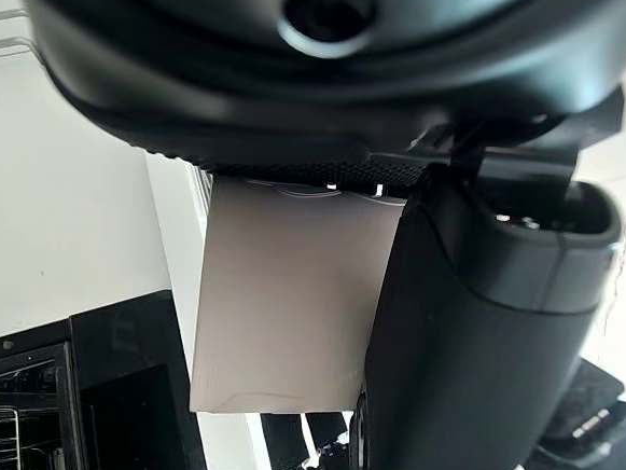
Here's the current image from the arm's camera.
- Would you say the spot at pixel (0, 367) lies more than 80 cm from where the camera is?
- no
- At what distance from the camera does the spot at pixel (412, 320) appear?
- about 6.5 cm
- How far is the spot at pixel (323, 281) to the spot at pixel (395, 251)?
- about 2.8 cm
